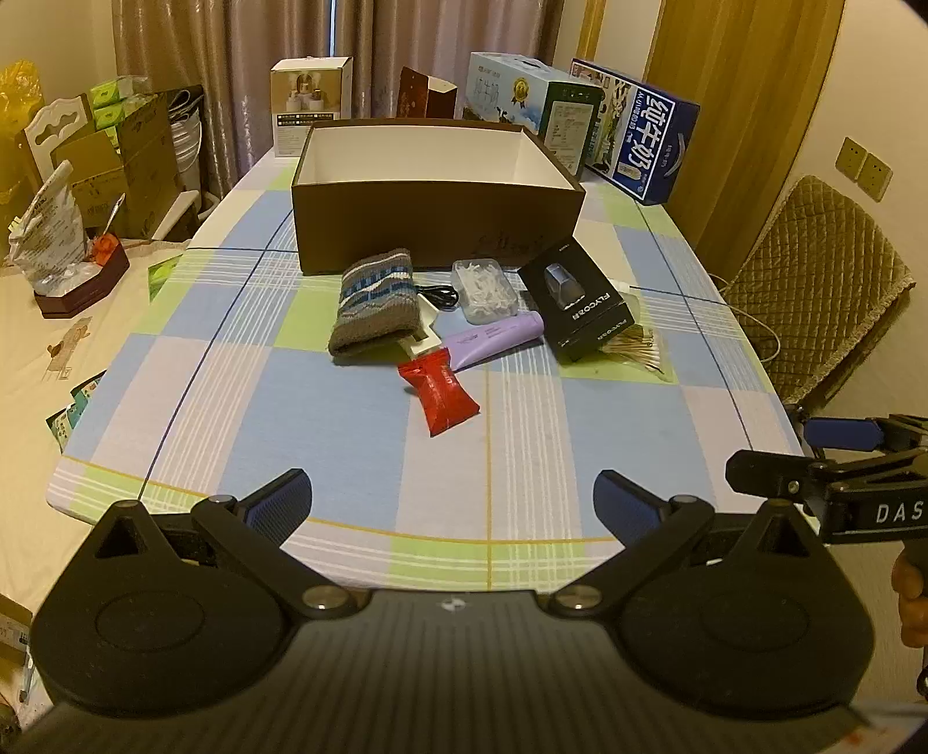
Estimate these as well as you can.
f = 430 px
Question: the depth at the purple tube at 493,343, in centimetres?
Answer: The camera is 42.9 centimetres from the purple tube at 493,343.

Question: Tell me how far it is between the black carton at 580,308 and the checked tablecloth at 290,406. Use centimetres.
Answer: The distance is about 29.3 centimetres.

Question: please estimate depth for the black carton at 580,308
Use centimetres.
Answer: Roughly 41.7 centimetres from the viewpoint.

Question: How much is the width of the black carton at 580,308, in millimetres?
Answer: That'd be about 81 millimetres.

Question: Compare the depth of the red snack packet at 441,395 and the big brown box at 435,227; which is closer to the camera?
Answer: The red snack packet is closest.

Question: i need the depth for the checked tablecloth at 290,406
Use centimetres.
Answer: The camera is 36.8 centimetres from the checked tablecloth at 290,406.

